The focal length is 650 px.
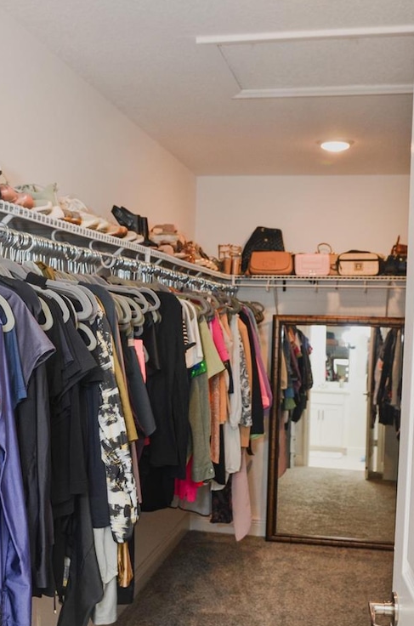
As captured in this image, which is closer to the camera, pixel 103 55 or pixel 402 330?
pixel 103 55

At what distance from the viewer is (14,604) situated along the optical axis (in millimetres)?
1380

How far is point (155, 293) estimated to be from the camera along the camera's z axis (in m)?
2.33

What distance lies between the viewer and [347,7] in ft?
7.12

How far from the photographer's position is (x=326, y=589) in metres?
3.57

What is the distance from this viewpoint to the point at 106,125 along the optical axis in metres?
3.14

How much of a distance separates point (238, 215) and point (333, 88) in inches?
72.5

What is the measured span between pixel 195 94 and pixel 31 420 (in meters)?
2.04

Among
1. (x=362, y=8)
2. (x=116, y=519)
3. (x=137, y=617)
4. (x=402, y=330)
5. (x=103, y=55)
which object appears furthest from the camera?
(x=402, y=330)

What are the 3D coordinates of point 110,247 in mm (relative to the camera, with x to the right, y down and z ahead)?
(-409, -275, 2816)

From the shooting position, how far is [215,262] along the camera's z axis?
4.24 meters

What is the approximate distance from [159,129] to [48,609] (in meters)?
2.43

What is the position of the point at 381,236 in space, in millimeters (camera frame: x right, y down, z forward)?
(1191, -518, 4497)

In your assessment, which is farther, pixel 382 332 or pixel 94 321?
pixel 382 332

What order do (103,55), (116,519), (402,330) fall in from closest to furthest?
(116,519), (103,55), (402,330)

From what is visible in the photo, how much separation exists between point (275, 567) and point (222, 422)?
4.76 feet

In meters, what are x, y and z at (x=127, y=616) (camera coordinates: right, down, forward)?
(-0.40, 1.51, 3.19)

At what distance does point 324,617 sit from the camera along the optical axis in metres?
3.20

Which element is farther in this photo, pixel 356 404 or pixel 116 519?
pixel 356 404

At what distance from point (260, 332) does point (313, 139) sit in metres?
1.43

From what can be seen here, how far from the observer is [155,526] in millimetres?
3848

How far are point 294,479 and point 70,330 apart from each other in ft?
10.4

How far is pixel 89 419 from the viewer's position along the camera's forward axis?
1715 mm
